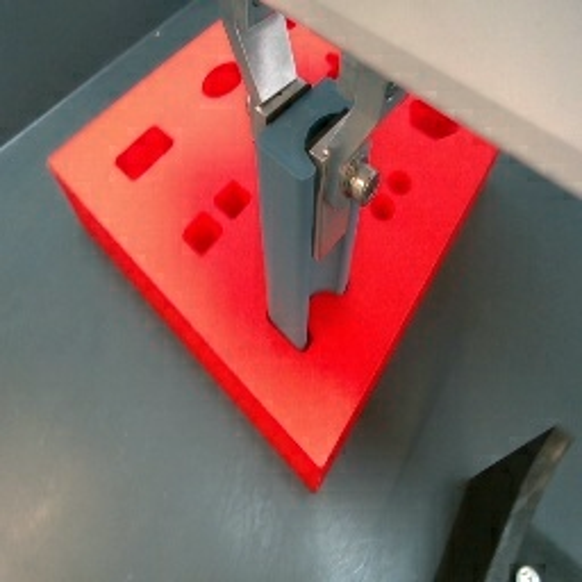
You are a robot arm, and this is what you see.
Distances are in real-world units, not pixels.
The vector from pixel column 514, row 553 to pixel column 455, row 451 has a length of 2.9 inches.
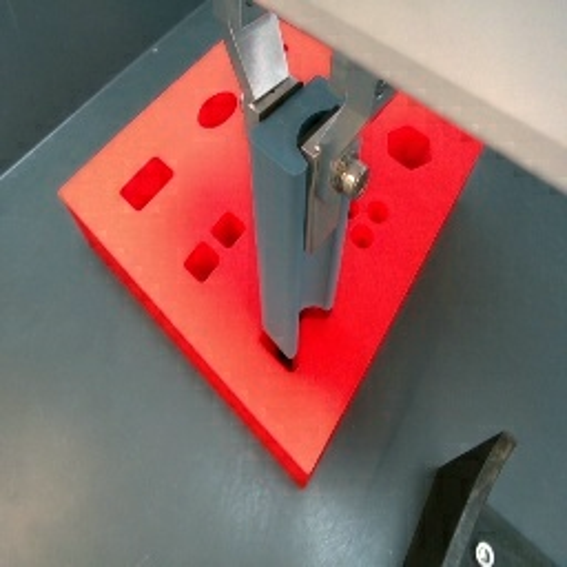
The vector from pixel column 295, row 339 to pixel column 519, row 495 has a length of 6.4 inches.
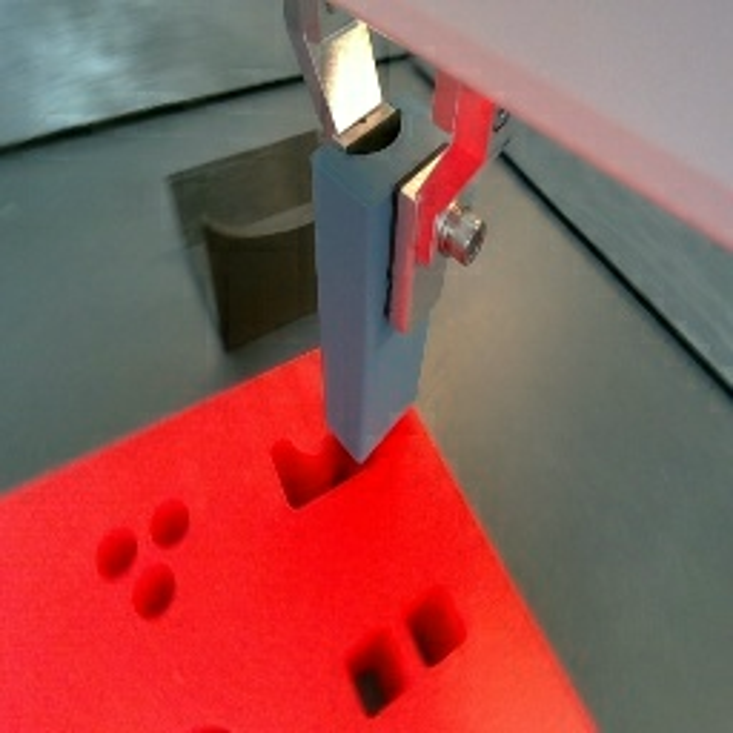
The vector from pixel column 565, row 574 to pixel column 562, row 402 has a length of 3.4 inches.
